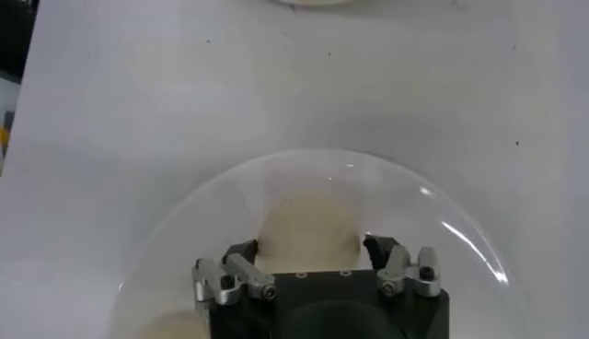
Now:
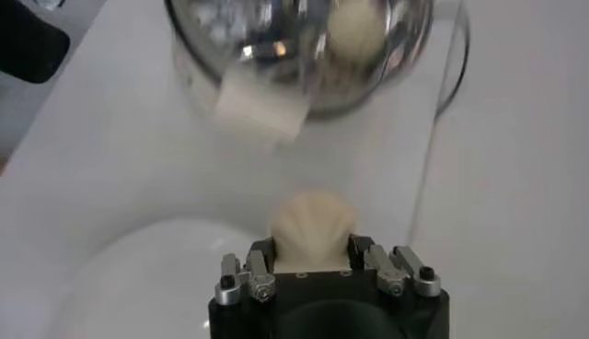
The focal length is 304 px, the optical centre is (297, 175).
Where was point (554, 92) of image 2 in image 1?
out of view
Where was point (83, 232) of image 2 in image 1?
[131, 219]
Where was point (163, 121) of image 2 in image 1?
[195, 26]
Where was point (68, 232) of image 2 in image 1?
[112, 223]
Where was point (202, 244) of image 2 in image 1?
[309, 195]
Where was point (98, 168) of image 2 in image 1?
[126, 120]
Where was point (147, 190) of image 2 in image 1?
[203, 134]
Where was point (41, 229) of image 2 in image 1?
[77, 227]
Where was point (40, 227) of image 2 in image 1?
[74, 225]
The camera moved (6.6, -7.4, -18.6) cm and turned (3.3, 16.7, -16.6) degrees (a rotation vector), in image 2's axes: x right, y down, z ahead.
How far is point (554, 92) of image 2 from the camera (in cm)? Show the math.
Match in image 1: out of view, so can't triangulate
Depth ≈ 68.5 cm
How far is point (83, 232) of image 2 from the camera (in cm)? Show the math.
Match in image 1: (131, 219)
Lens distortion: small
Without the rotation = (131, 219) rotated by (-3.3, -16.7, 16.6) degrees = (-22, 173)
Parallax in x = -22 - 83 = -105 px
Pixels from centre = -22 - 297 = -319 px
Depth = (focal length * move right - pixels from centre * move ahead) / parallax = (304 * 6.6 - (-319) * (-18.6)) / (-105) = (2006.4 - 5933.4) / (-105) = -3927 / (-105) = 37.4 cm
